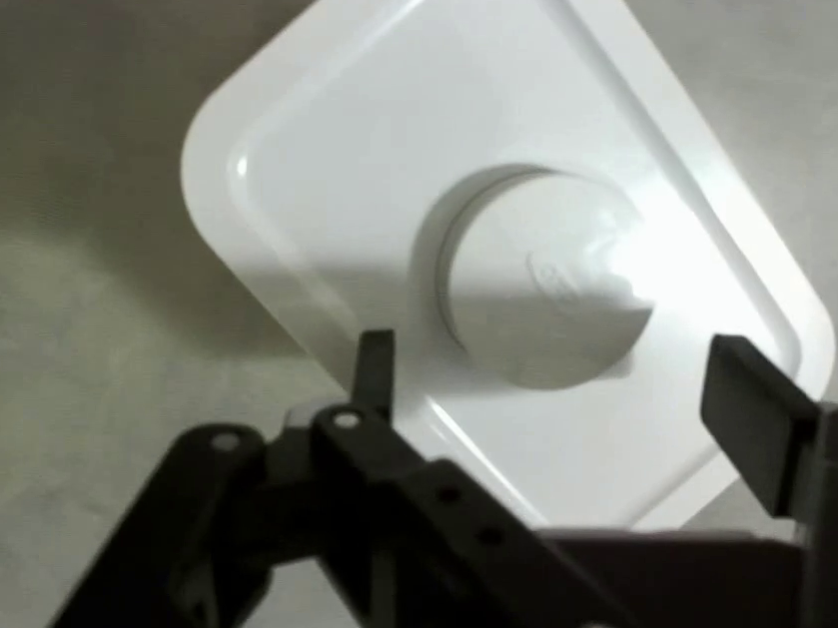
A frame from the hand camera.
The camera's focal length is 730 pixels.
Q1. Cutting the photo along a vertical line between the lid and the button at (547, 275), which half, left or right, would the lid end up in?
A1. Left.

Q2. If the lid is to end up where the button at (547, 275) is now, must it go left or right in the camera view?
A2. Right.

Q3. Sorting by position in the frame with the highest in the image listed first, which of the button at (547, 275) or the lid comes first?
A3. The lid.

